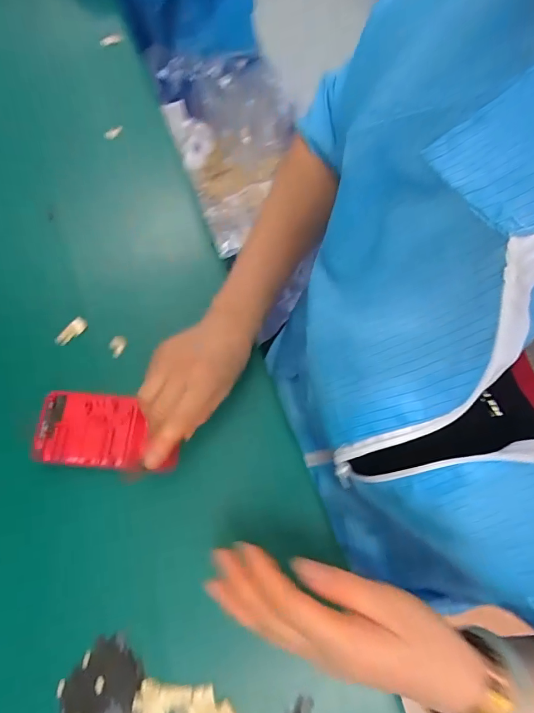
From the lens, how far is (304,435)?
427mm

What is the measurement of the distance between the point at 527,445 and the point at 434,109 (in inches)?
6.52

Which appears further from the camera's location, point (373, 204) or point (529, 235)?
point (373, 204)

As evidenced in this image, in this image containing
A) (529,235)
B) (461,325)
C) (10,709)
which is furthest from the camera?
(10,709)

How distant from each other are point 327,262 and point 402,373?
0.342 feet

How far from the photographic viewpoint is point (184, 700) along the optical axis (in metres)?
0.31

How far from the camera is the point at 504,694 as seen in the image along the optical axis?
23.2 centimetres

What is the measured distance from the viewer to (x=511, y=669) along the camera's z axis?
251 mm

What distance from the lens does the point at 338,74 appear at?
0.34 m

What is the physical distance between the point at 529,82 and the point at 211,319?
282 mm

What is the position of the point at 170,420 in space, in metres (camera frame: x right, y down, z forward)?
(-0.076, 0.051, 0.339)

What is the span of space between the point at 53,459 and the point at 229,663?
0.21 meters

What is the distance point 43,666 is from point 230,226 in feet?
1.96

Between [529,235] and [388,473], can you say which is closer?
[529,235]

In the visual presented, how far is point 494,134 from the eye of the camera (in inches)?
7.70

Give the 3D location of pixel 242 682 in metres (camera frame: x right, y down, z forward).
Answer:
(-0.018, 0.243, 0.322)

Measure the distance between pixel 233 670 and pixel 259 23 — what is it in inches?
44.01

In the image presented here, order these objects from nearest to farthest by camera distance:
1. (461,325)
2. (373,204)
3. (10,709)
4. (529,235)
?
(529,235) < (461,325) < (373,204) < (10,709)

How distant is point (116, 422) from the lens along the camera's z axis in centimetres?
38.4

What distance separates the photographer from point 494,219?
0.18 metres

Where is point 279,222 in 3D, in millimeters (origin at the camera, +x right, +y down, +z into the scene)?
(11, -121, 392)

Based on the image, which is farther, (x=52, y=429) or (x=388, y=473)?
(x=52, y=429)

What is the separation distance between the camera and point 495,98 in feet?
0.64
